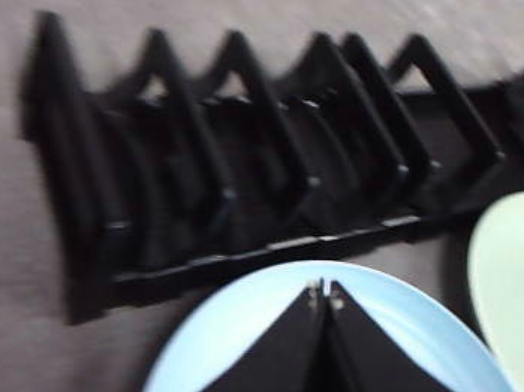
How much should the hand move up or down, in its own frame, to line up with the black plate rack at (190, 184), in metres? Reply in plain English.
The gripper should go 0.052 metres down.
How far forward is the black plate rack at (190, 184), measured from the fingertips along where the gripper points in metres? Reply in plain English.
0.191 metres ahead.
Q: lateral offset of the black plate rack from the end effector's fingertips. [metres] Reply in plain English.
Roughly 0.065 metres left.
